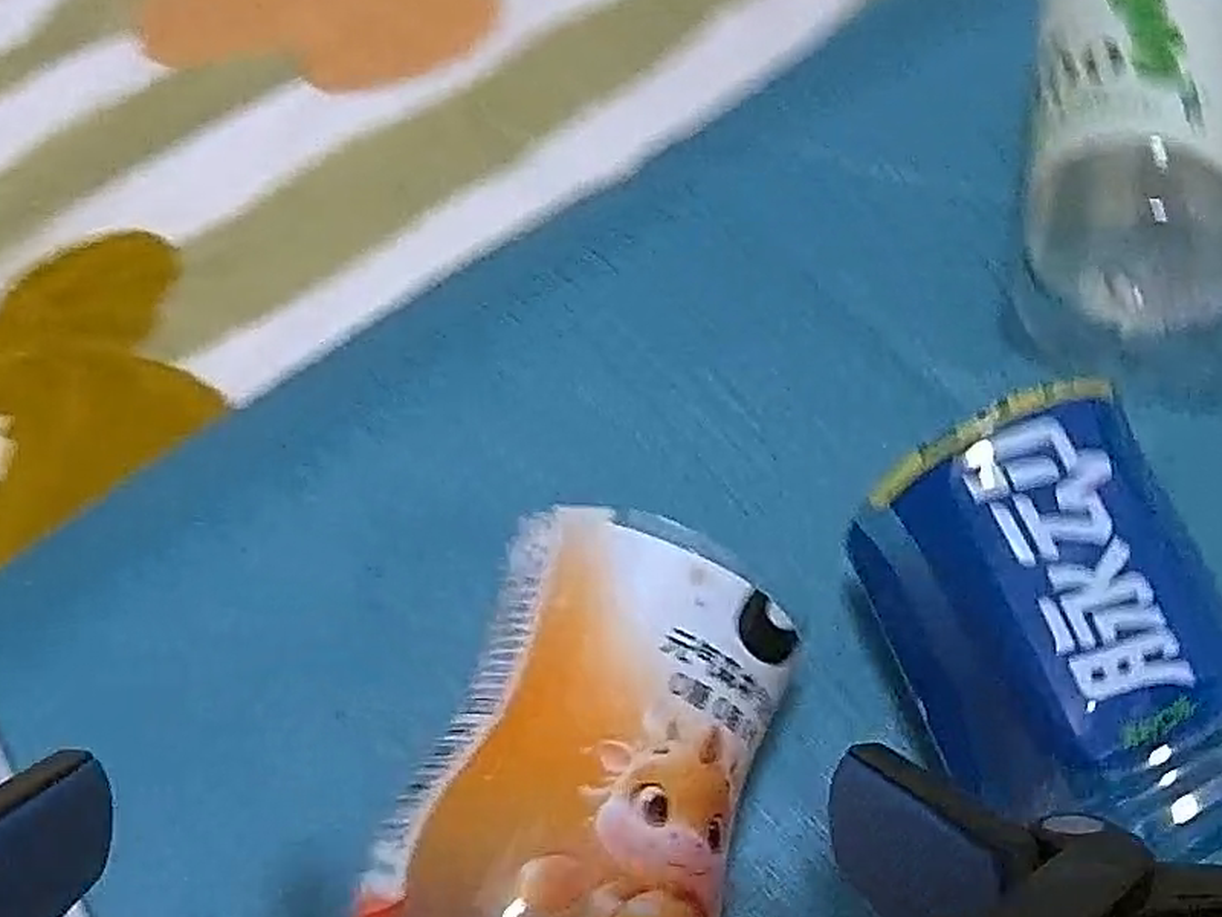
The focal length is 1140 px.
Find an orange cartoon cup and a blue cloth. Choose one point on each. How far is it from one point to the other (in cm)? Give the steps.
Orange cartoon cup: at (543, 878), depth: about 16.3 cm
Blue cloth: at (738, 332), depth: about 27.1 cm
Gap in the image plane: about 11.1 cm
Depth gap = 27.1 - 16.3 = 10.8 cm
Straight-line distance = sqrt(gap in the image plane^2 + depth gap^2) = sqrt(11.1^2 + 10.8^2) = 15.5 cm
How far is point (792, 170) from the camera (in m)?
0.293
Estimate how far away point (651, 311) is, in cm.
27.8
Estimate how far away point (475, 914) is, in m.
0.163
